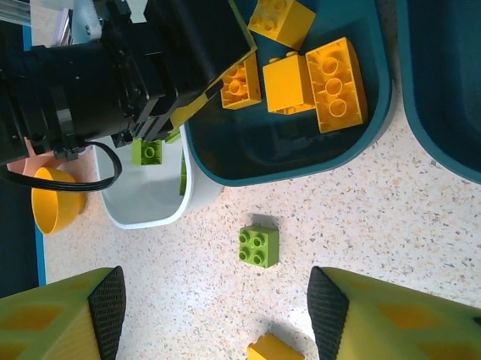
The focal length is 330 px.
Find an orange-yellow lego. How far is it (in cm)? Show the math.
Location: (333, 63)
Edge pixels: (328, 44), (345, 127)
Apparent span = sqrt((345 - 328)**2 + (127 - 44)**2) = 85 px
Real span ~ 6.3 cm
Depth = focal length * real span / apparent span = 330 * 6.3 / 85 = 24.5 cm
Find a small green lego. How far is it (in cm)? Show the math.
Location: (259, 242)
Edge pixels: (240, 246), (279, 246)
Apparent span = 279 - 240 = 39 px
Real span ~ 3.6 cm
Depth = focal length * real span / apparent span = 330 * 3.6 / 39 = 30.5 cm
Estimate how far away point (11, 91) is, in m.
0.154
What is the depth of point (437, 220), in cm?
22.1
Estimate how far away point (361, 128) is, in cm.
24.6
